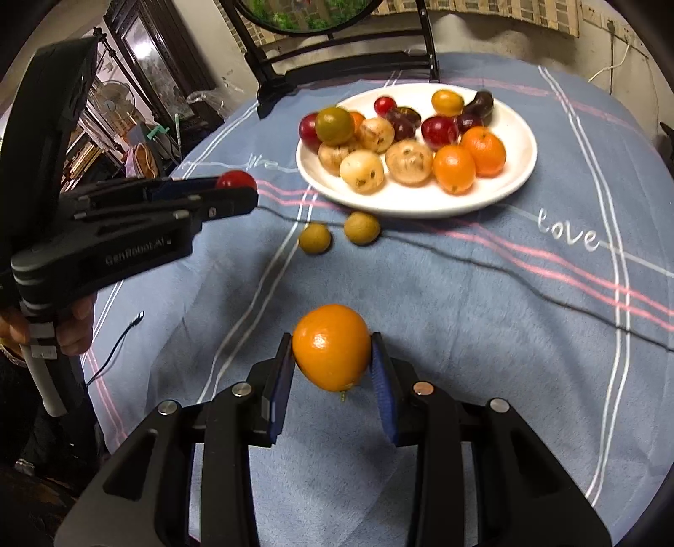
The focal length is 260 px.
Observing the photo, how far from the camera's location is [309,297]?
8.10 inches

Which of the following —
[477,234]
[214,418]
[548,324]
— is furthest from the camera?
[477,234]

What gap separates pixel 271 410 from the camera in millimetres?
72

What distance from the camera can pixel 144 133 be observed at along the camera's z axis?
1.287m

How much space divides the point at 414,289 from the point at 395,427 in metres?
0.125

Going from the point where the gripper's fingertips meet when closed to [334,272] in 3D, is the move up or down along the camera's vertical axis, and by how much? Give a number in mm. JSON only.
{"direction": "up", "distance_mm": 39}

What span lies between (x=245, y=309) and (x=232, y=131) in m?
0.406

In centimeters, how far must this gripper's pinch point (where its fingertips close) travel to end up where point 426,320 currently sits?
7.1

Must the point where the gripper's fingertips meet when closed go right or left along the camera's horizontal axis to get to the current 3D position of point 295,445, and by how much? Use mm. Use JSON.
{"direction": "left", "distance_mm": 27}

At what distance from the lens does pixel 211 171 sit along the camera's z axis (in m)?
0.372

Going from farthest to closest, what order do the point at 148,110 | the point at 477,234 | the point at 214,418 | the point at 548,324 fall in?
the point at 148,110, the point at 477,234, the point at 548,324, the point at 214,418

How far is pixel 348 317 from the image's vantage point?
0.366 ft

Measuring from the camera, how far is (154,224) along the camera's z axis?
78mm

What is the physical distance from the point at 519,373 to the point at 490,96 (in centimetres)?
28.2

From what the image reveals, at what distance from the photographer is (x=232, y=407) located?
0.067m

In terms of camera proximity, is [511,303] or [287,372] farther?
[511,303]

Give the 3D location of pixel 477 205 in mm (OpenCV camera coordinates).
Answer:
(101, -49, 157)

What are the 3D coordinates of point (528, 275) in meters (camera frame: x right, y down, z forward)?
(0.141, 0.001, 0.149)

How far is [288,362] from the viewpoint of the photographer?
103mm

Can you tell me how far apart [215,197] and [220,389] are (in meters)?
0.151

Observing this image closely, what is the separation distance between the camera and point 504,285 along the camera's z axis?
0.150m

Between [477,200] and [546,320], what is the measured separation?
0.097 metres

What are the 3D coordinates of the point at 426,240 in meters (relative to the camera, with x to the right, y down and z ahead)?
(0.072, -0.027, 0.193)

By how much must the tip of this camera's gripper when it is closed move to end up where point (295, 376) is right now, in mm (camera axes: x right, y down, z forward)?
(-29, 37, 46)

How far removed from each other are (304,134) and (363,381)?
24.1 cm

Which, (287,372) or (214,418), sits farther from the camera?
(287,372)

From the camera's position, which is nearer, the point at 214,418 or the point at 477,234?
the point at 214,418
